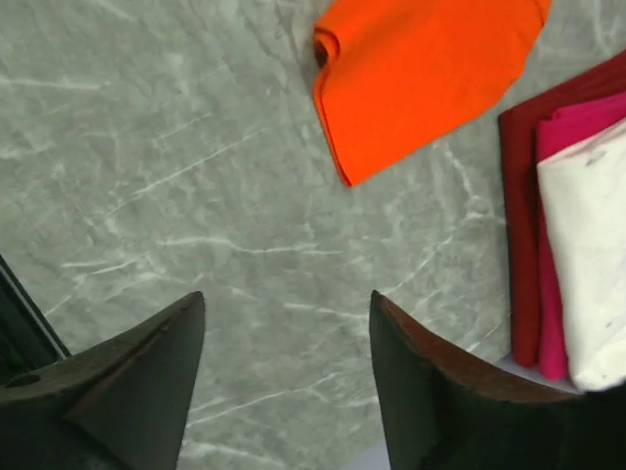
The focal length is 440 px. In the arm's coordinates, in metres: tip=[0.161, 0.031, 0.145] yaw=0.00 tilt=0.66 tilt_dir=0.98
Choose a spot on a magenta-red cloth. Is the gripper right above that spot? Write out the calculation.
Magenta-red cloth: at (572, 124)
Spot straight below the gripper: (205, 207)
Error right in the picture ~ 0.285 m
Error up in the picture ~ 0.046 m
Picture right, in the arm's axes = (cos(yaw), sin(yaw)) = (cos(0.00), sin(0.00)) = (1.000, 0.000)
Picture up, in the arm's axes = (-sin(yaw), cos(yaw)) = (0.000, 1.000)
Move = error right * picture right + error up * picture up = 0.285 * (1.000, 0.000) + 0.046 * (0.000, 1.000) = (0.285, 0.046) m
Goal = tip + move = (0.161, 0.031) + (0.285, 0.046) = (0.446, 0.077) m
Length of the move = sqrt(0.285**2 + 0.046**2) = 0.289 m
Lined up (within 0.02 m)? 0.289 >= 0.02, so no
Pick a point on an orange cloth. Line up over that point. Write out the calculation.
Orange cloth: at (422, 57)
Spot straight below the gripper: (205, 207)
Error right in the picture ~ 0.157 m
Error up in the picture ~ 0.092 m
Picture right, in the arm's axes = (cos(yaw), sin(yaw)) = (cos(0.00), sin(0.00)) = (1.000, 0.000)
Picture up, in the arm's axes = (-sin(yaw), cos(yaw)) = (0.000, 1.000)
Move = error right * picture right + error up * picture up = 0.157 * (1.000, 0.000) + 0.092 * (0.000, 1.000) = (0.157, 0.092) m
Goal = tip + move = (0.161, 0.031) + (0.157, 0.092) = (0.318, 0.123) m
Length of the move = sqrt(0.157**2 + 0.092**2) = 0.182 m
Lined up before the move (within 0.02 m)? 0.182 >= 0.02, so no
